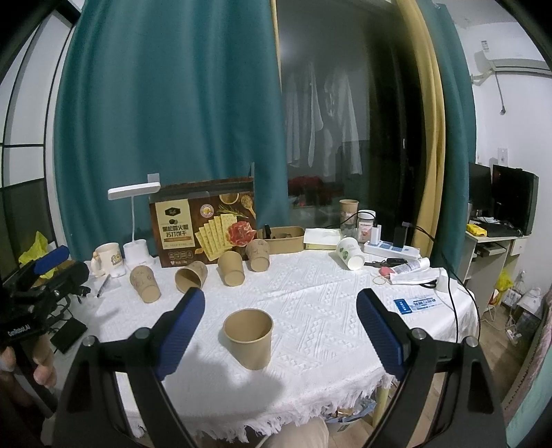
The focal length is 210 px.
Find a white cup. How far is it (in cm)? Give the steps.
Position in the image: (347, 249)
Endpoints: (340, 258), (360, 249)
Size in pixels = sqrt((360 - 340)^2 + (258 - 249)^2) = 22 px
Physical size ≈ 6.4 cm
Depth = focal length * physical size / size in pixels = 210 * 6.4 / 22 = 61.1 cm
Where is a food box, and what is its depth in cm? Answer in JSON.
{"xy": [198, 220], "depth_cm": 61.2}
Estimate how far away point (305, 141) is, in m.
1.226
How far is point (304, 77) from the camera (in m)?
1.067
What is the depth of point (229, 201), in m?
0.620
